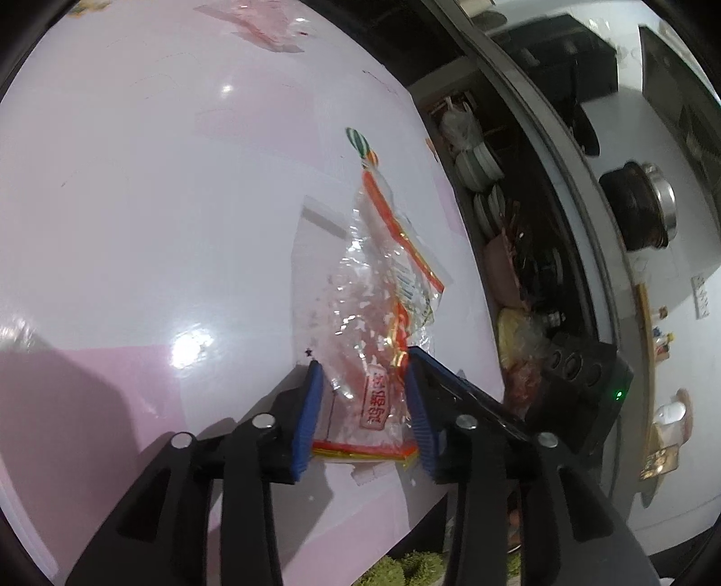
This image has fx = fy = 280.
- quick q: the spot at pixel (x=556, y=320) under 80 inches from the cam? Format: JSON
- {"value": true}
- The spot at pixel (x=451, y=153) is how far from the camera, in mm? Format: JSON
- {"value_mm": 894}
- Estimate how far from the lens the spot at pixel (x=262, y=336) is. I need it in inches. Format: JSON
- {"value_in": 4.5}
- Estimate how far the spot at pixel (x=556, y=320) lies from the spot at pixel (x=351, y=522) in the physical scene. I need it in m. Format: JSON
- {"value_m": 1.071}
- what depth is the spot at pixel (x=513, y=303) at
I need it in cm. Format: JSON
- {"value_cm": 75.6}
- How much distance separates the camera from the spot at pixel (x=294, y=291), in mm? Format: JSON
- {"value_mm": 135}
